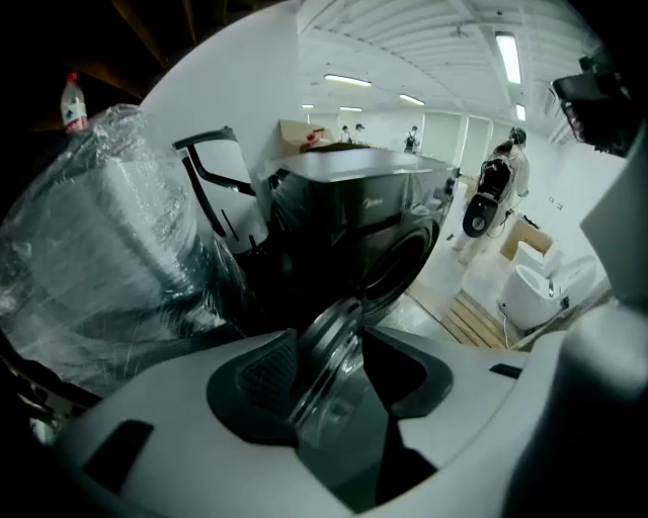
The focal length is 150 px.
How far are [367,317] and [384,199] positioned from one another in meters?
0.556

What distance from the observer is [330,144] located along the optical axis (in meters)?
0.637

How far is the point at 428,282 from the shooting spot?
1.259 meters

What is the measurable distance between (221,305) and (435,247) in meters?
2.183

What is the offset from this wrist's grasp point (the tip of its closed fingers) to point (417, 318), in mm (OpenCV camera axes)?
(603, 349, 767)

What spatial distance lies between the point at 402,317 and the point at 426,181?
33.35 inches

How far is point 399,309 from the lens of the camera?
0.929 metres

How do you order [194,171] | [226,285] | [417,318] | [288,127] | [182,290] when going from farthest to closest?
[288,127] → [417,318] → [194,171] → [226,285] → [182,290]

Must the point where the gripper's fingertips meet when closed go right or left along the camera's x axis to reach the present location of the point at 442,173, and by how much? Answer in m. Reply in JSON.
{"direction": "right", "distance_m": 0.328}

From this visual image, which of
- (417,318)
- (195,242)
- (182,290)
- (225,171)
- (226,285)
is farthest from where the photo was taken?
(417,318)

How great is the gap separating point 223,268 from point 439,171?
0.680 meters

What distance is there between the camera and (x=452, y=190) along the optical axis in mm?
413

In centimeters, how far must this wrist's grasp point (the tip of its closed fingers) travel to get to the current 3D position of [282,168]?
39.1

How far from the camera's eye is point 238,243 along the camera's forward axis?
0.963m

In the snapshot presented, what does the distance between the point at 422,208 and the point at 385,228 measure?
0.483 feet

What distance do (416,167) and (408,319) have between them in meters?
0.896

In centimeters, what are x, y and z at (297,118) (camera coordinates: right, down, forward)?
(-25.7, -131.1, 115.0)

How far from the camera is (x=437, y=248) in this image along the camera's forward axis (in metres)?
1.698

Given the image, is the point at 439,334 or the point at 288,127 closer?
the point at 439,334

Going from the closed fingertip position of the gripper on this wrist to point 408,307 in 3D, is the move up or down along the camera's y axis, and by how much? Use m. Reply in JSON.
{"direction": "down", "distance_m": 0.287}

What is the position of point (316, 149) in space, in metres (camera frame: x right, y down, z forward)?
(-0.040, -0.539, 0.673)

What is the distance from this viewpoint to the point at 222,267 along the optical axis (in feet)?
1.342

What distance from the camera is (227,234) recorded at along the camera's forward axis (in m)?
0.885

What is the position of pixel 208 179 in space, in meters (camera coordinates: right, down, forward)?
(-0.651, -0.435, 0.685)

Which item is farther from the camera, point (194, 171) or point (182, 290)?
point (194, 171)

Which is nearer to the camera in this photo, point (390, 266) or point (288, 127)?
point (390, 266)

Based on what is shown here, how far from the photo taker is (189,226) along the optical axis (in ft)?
0.908
